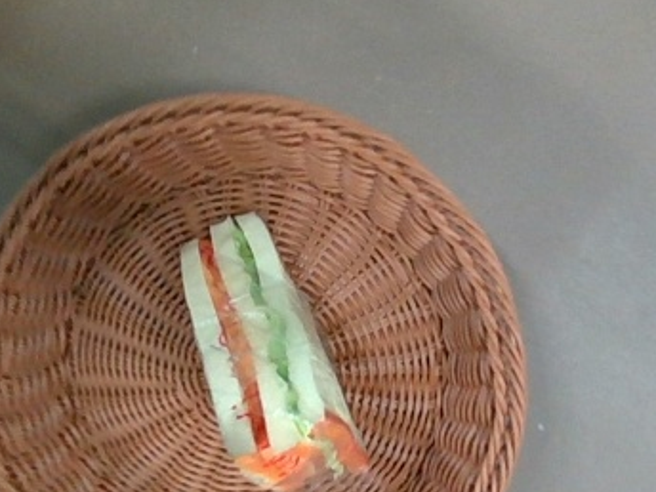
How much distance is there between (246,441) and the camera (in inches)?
11.61

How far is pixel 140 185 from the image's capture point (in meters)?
0.406

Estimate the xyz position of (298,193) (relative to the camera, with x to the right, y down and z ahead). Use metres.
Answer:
(-0.016, -0.027, 0.405)

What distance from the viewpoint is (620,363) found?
1.317ft

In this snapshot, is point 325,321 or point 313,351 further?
point 325,321

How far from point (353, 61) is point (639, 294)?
20.1 cm

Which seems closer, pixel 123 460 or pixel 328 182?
pixel 328 182

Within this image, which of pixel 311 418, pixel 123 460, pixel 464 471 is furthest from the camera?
pixel 123 460

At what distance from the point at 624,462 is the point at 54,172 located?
34.4cm

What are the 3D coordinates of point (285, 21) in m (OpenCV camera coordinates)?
(-0.023, -0.120, 0.417)

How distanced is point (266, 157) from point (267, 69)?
0.058 meters

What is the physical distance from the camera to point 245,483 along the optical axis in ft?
1.354

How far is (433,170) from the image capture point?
16.14 inches

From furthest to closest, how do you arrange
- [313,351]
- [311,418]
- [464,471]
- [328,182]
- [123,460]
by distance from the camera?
[123,460] > [328,182] > [464,471] > [313,351] > [311,418]

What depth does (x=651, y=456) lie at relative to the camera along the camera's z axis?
1.316ft

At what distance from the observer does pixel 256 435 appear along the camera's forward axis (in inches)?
11.64

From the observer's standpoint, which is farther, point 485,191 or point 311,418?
point 485,191

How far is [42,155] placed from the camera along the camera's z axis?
43.7 centimetres

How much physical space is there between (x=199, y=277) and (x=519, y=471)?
0.693 ft

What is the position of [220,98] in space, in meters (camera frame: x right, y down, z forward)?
(-0.051, -0.070, 0.367)

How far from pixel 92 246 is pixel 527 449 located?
0.889 ft

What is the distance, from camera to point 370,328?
1.307 feet

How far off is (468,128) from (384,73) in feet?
0.178
